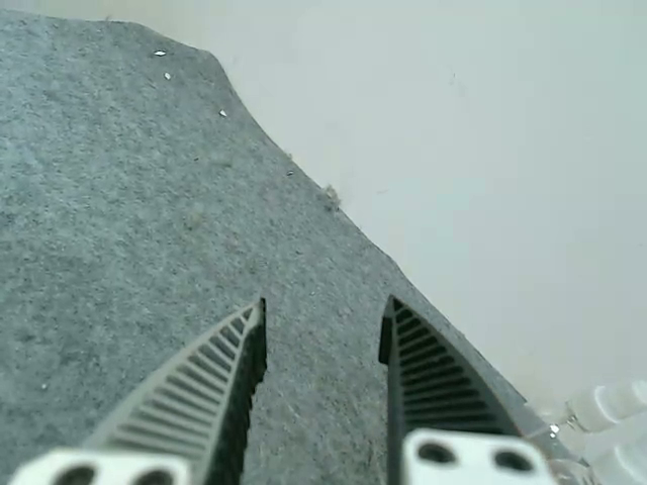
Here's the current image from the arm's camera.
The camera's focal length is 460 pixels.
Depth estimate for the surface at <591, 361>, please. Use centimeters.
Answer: 43.7
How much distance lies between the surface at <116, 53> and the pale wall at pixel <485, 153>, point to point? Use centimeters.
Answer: 35.7
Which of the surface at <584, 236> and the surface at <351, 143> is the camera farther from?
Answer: surface at <351, 143>
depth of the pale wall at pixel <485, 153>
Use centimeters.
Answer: 44.8
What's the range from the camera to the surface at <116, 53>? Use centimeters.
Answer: 41.4
